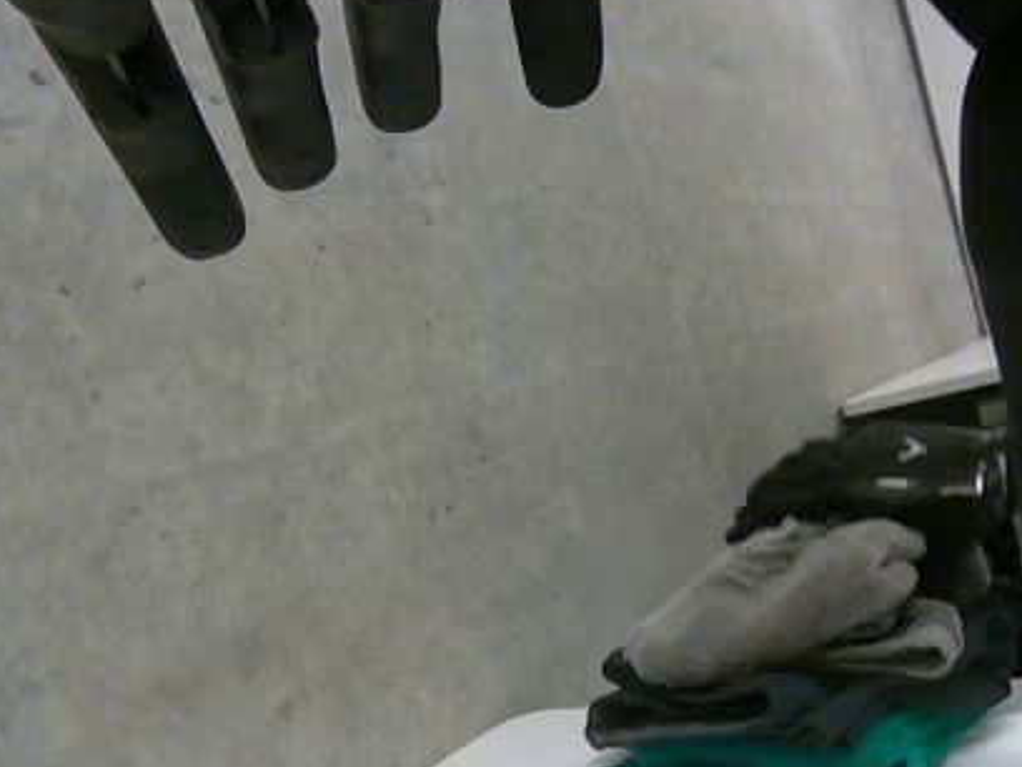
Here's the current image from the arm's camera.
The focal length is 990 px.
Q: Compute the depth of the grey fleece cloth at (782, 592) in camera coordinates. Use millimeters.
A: about 574 millimeters
